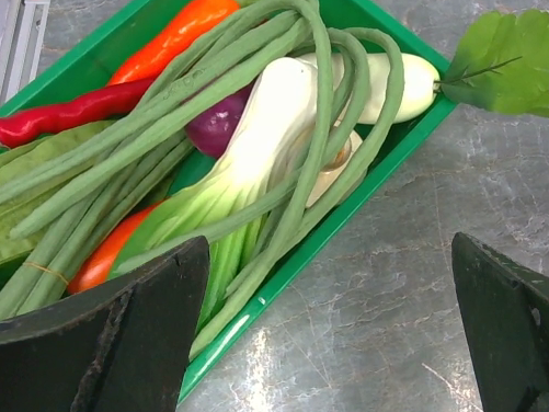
Which of the red chili at (15, 130) or the green leaf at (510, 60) survives longer if the picture is cropped downward from its top?
=> The red chili.
From the camera's view, which side of the red chili at (15, 130) should you push, left or right, to slide it toward the green leaf?
=> Left.
If you slide a sheet of paper down over the printed photo from its top edge, which of the green leaf or the red chili at (15, 130) gets hidden first?
=> The green leaf.
Viewed from the camera, which direction does the red chili at (15, 130) move if it trades places with the green leaf: left or right?
=> Right.
